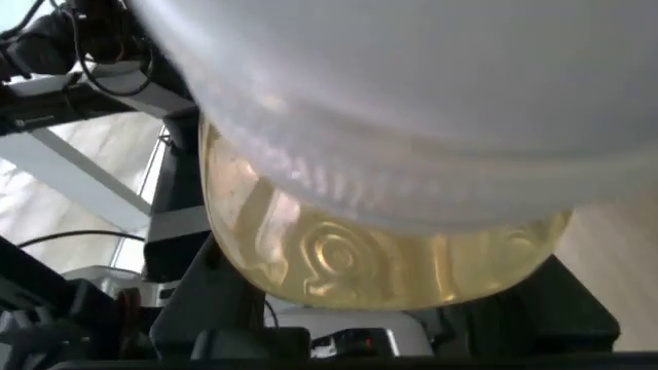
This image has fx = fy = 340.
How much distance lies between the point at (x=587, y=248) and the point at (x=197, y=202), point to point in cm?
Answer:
Approx. 57.1 cm
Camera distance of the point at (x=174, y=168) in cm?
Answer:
Approx. 62.2 cm
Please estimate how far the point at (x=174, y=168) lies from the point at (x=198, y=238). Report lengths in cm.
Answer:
Approx. 17.7 cm
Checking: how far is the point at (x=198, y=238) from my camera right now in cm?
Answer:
Approx. 51.7 cm
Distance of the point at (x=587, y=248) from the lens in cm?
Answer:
Approx. 42.0 cm
